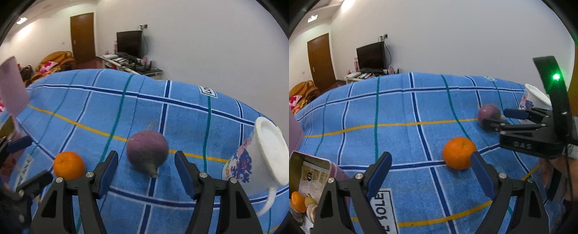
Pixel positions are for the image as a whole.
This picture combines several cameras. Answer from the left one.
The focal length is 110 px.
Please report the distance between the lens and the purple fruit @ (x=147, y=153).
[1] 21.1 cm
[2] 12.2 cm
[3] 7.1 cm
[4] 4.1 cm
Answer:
2
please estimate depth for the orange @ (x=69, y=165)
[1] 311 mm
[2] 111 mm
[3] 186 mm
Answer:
2
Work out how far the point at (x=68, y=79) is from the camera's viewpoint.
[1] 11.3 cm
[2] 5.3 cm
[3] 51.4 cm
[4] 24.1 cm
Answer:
4
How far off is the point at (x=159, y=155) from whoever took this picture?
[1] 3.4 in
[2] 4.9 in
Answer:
2
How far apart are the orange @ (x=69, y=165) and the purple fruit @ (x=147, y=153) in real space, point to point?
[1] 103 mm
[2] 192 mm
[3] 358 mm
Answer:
1
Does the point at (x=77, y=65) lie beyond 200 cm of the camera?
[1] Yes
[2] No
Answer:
1
